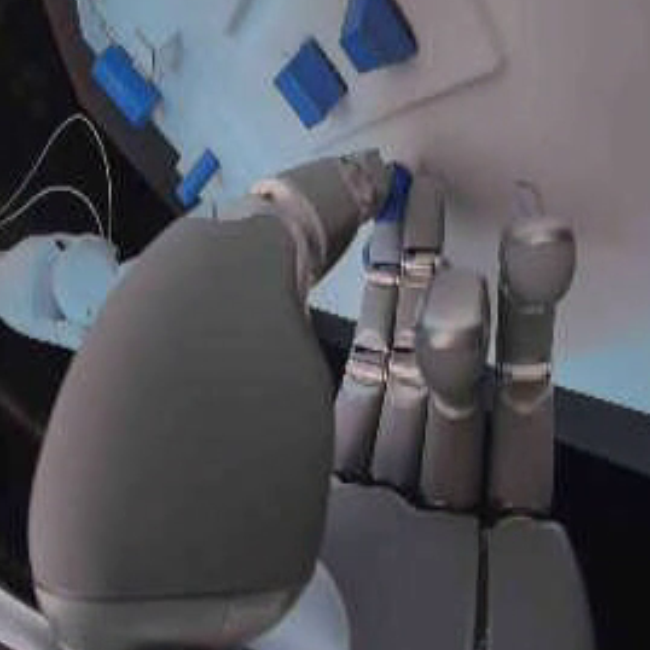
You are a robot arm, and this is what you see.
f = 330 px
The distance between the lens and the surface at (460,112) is 99 mm.
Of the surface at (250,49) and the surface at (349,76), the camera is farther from the surface at (250,49).
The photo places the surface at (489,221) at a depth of 127 mm.
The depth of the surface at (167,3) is 128 mm.
